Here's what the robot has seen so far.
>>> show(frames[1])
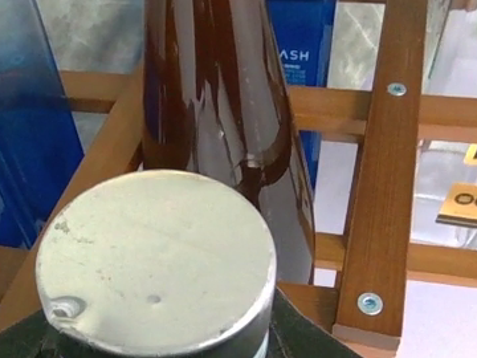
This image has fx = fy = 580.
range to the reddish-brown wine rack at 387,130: 229 millimetres
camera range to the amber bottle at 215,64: 181 millimetres
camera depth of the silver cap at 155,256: 81 millimetres
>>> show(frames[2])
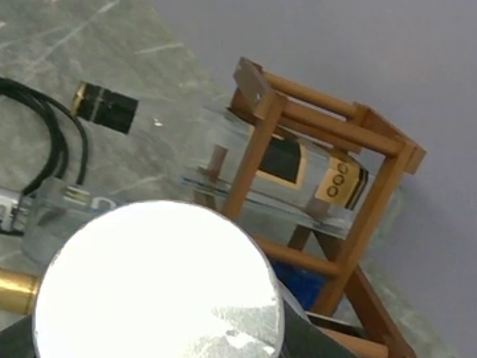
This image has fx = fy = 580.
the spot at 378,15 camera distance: 509 millimetres
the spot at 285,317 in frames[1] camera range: 103 millimetres
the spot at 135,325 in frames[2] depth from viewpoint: 75 millimetres
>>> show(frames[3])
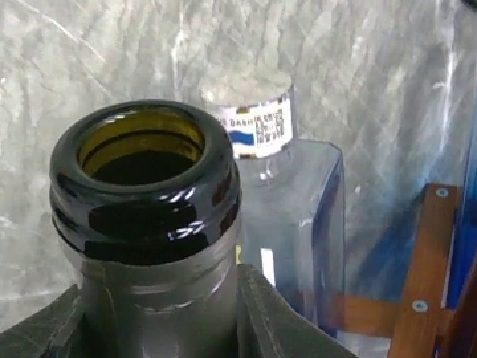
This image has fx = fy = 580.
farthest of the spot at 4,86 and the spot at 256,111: the spot at 4,86
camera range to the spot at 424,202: 377 millimetres
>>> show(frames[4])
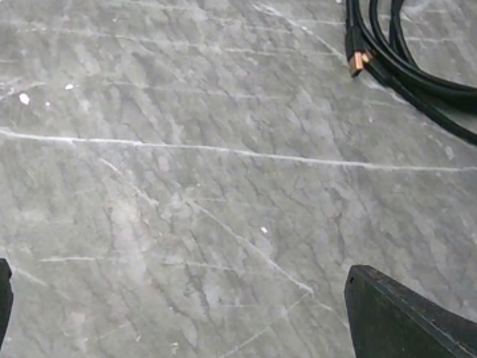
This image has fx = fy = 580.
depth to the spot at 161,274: 332 millimetres
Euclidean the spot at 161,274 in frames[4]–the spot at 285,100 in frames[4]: 142 millimetres
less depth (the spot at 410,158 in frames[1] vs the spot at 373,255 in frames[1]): the spot at 373,255 in frames[1]
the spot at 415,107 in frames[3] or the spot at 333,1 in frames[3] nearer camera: the spot at 333,1 in frames[3]
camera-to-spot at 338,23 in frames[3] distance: 302 millimetres
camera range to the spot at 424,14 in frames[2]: 482 millimetres
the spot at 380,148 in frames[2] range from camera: 431 millimetres
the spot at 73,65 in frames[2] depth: 626 millimetres
